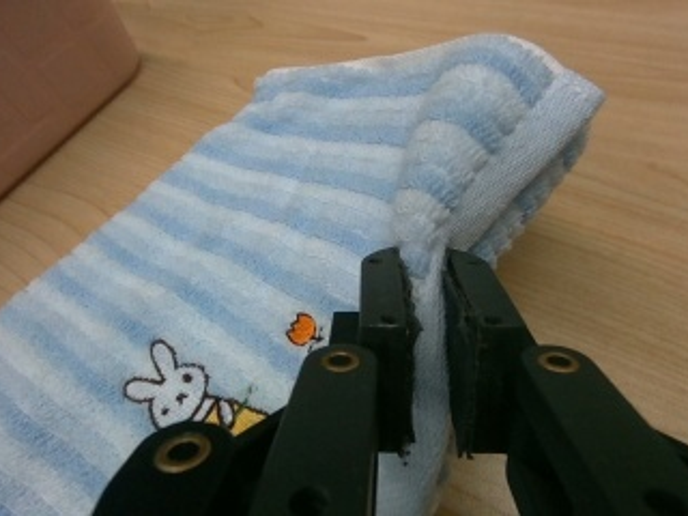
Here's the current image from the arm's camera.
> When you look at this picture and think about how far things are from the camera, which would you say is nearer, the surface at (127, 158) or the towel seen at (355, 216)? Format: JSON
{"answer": "towel seen at (355, 216)"}
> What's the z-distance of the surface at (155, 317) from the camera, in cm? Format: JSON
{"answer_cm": 14.8}
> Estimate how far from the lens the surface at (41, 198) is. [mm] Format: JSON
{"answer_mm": 228}
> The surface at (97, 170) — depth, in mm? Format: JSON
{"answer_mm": 231}
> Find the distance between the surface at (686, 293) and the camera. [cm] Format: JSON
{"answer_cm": 13.4}
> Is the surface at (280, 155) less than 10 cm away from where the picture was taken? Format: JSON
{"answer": false}
